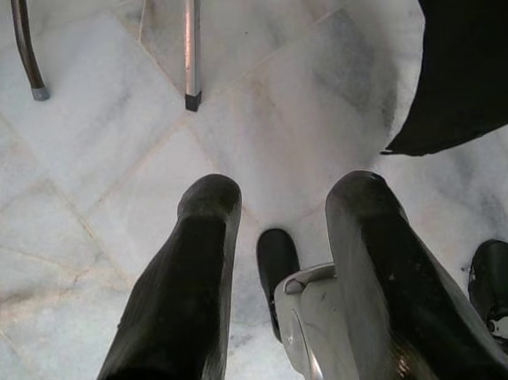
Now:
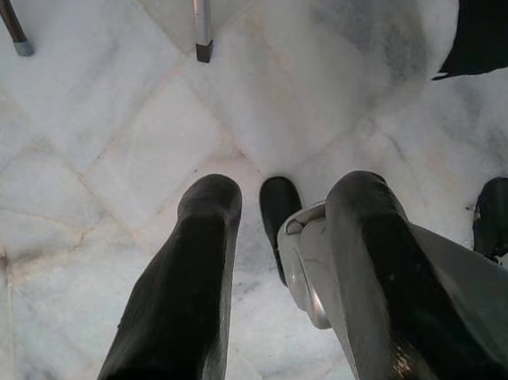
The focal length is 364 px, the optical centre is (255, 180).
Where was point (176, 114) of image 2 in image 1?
[180, 162]
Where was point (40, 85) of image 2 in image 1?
[51, 128]
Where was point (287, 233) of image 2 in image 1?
[286, 292]
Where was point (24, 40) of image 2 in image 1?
[41, 86]
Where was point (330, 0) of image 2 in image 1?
[331, 65]
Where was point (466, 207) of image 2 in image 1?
[461, 268]
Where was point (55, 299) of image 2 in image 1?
[40, 344]
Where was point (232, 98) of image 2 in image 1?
[235, 150]
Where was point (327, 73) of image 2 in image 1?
[327, 131]
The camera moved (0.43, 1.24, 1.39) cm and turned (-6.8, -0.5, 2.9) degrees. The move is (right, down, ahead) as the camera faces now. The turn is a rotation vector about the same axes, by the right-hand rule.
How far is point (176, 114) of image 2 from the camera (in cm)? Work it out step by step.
Same point in image 1: (180, 162)
Lens distortion: small
With the camera's turn undone = (180, 162) rotated by (6.8, 0.5, -2.9) degrees = (180, 122)
Shift in y = 122 - 114 = 8 px, too small to triangulate
Depth by eye ≈ 60.5 cm
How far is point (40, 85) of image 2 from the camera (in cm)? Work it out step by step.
Same point in image 1: (51, 128)
Lens distortion: small
With the camera's turn undone = (51, 128) rotated by (6.8, 0.5, -2.9) degrees = (47, 94)
Shift in y = 94 - 85 = 9 px, too small to triangulate
Depth by eye ≈ 61.2 cm
